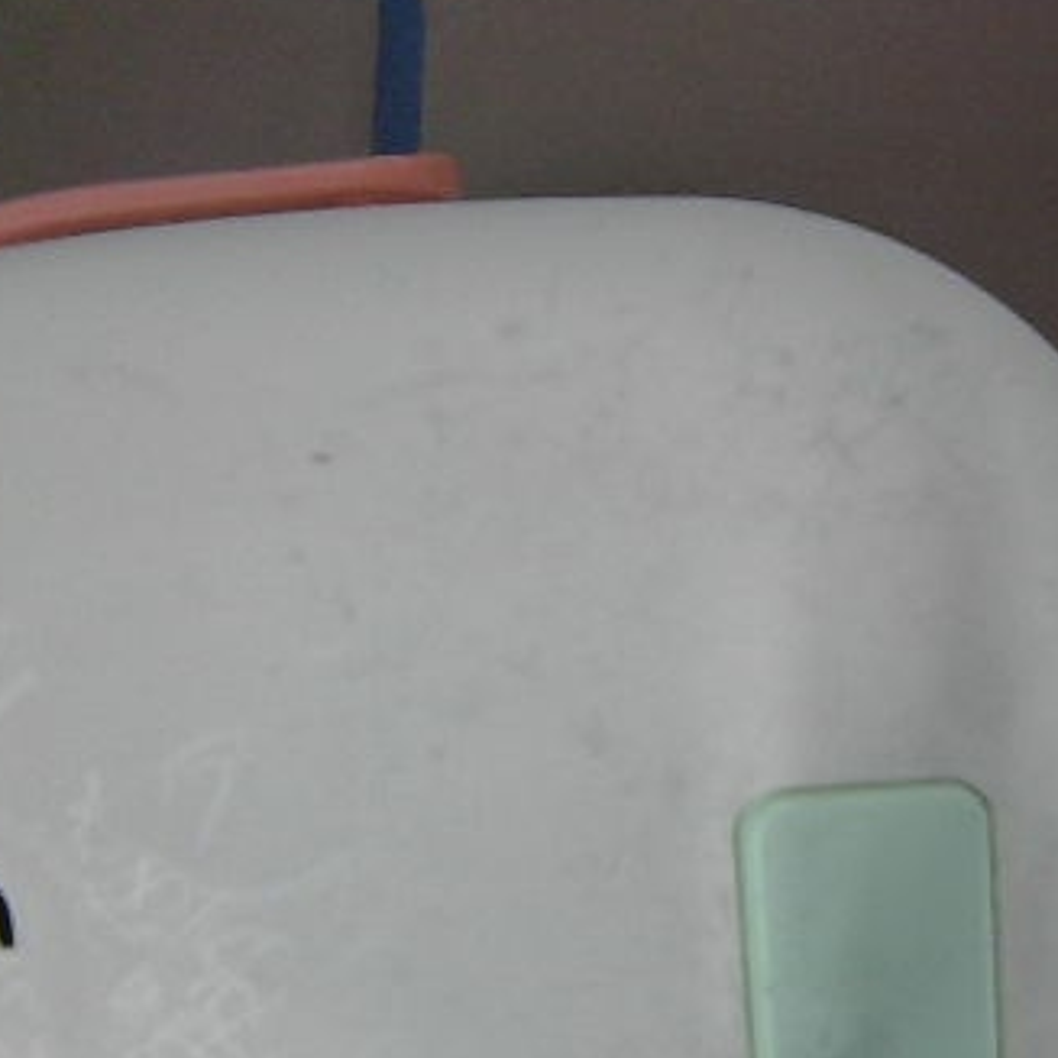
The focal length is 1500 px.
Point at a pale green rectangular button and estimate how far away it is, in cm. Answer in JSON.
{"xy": [868, 878], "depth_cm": 15.1}
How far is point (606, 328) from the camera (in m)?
0.145
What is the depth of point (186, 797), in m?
0.153
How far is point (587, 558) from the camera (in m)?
0.146
